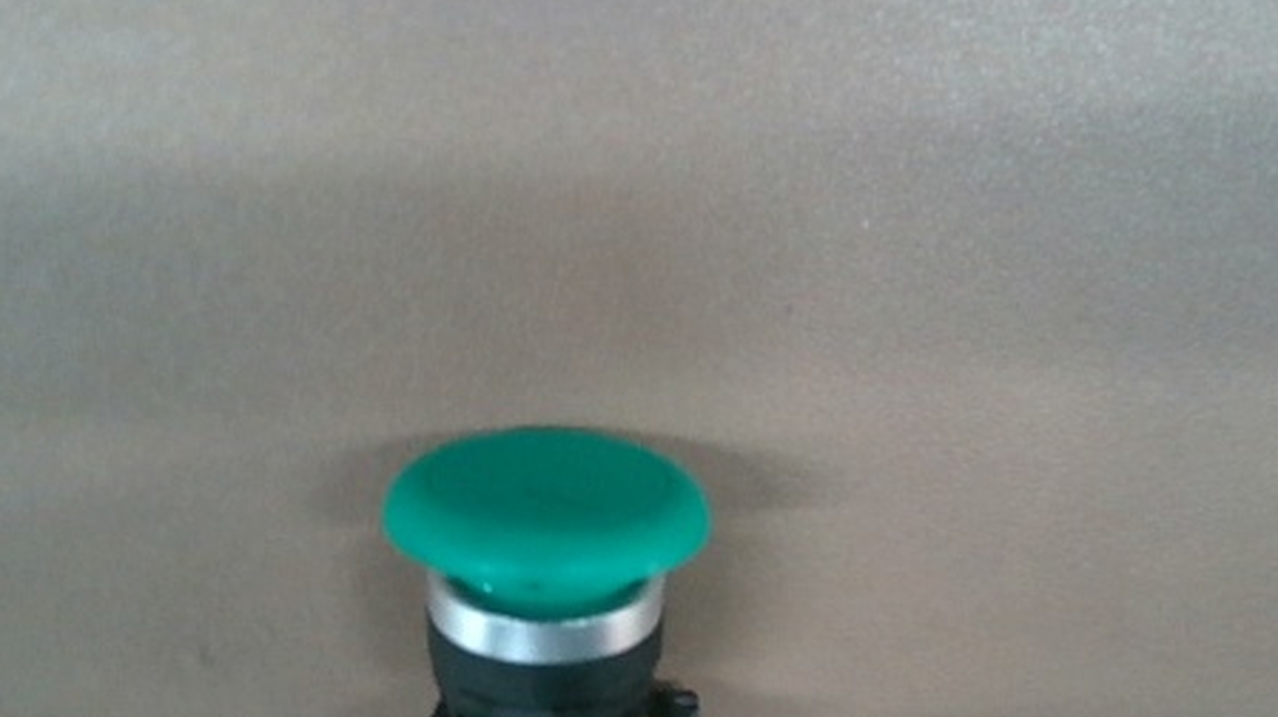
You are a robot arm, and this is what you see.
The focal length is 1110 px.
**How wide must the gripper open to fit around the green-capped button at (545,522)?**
3.9 centimetres.

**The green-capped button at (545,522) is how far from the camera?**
13.0 centimetres.

